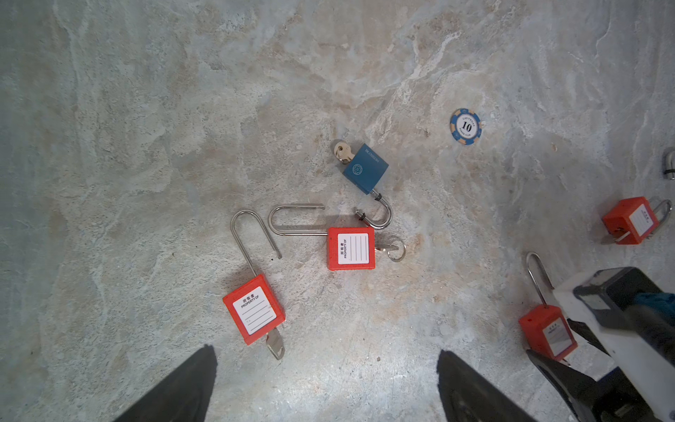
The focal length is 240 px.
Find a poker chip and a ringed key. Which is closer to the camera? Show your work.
Poker chip: pixel (466, 127), depth ≈ 27.7 cm
Ringed key: pixel (392, 248), depth ≈ 25.0 cm
Depths: 25.0 < 27.7
Answer: ringed key
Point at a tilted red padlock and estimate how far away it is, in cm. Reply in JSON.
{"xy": [254, 310], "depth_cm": 20.8}
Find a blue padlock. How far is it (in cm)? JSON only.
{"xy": [364, 167], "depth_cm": 24.0}
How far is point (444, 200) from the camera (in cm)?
26.9
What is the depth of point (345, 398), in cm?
23.5
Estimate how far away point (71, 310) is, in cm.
20.4
